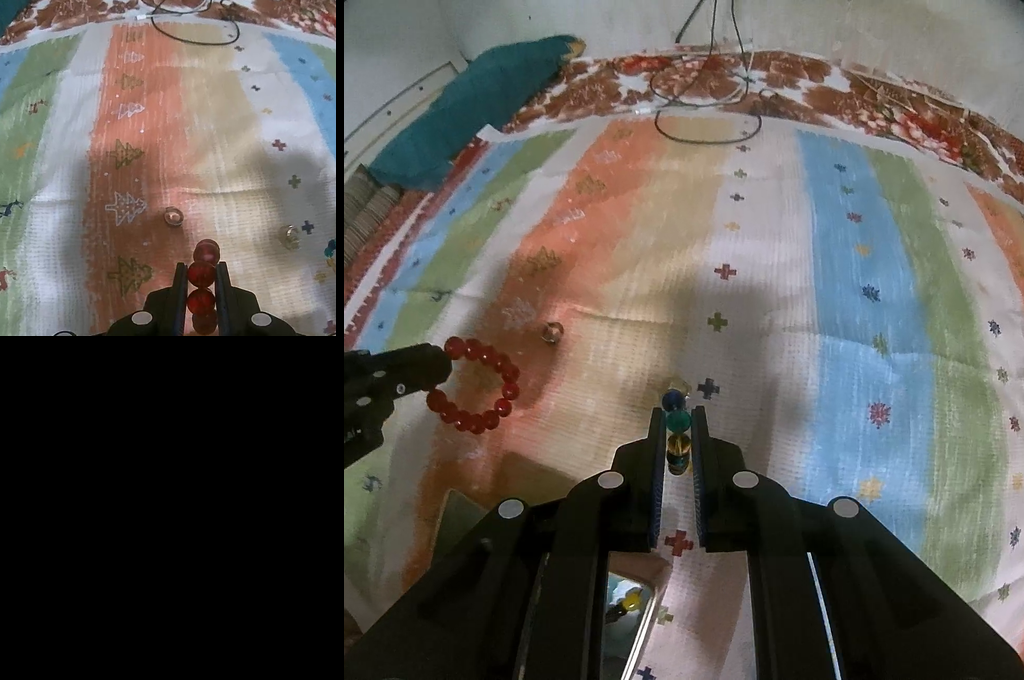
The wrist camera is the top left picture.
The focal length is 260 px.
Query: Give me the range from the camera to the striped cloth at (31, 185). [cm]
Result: roughly 26.0 centimeters
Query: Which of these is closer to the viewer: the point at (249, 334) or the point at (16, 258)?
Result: the point at (249, 334)
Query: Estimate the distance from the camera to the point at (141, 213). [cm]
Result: roughly 24.5 centimeters
